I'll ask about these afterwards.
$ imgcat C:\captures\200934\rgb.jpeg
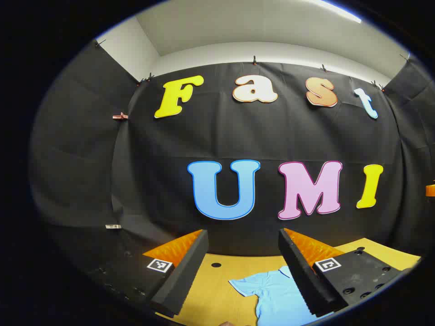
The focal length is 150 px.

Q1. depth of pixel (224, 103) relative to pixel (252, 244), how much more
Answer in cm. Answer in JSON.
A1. {"value_cm": 10.0}

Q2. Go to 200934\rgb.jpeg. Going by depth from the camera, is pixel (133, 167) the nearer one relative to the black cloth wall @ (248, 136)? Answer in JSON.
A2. {"value": false}

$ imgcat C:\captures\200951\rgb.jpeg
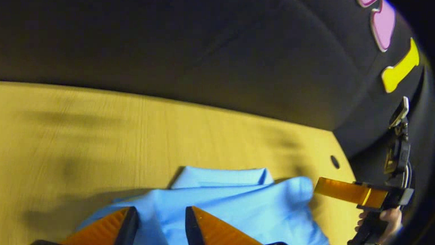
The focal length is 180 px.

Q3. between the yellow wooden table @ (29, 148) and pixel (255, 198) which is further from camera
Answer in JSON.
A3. {"value": "pixel (255, 198)"}

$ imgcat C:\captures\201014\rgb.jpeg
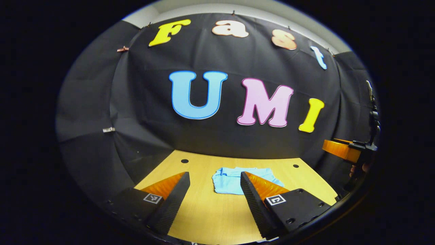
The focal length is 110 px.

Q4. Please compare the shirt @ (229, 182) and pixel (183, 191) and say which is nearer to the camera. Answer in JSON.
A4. {"value": "pixel (183, 191)"}

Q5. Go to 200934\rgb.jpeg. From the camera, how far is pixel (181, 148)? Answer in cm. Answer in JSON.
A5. {"value_cm": 71.5}

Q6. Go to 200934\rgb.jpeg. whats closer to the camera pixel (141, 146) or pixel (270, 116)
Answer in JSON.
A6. {"value": "pixel (270, 116)"}

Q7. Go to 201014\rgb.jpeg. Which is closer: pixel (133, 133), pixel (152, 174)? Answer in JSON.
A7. {"value": "pixel (152, 174)"}

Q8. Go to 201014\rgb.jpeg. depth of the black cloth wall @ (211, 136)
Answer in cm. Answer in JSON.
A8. {"value_cm": 66.5}

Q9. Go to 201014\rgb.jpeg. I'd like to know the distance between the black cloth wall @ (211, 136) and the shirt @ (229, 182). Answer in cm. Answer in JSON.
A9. {"value_cm": 32.9}

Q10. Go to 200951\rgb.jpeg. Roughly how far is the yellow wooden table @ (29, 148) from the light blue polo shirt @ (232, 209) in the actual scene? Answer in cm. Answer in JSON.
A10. {"value_cm": 28.6}

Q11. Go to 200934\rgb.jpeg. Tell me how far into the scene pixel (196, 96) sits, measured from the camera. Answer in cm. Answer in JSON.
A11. {"value_cm": 73.3}

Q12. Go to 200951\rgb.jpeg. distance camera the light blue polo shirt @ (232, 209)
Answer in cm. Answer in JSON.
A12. {"value_cm": 21.5}

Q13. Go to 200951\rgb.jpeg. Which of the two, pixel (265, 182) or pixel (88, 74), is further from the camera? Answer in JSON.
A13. {"value": "pixel (265, 182)"}

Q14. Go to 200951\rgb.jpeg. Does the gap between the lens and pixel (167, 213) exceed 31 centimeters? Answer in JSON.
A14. {"value": false}

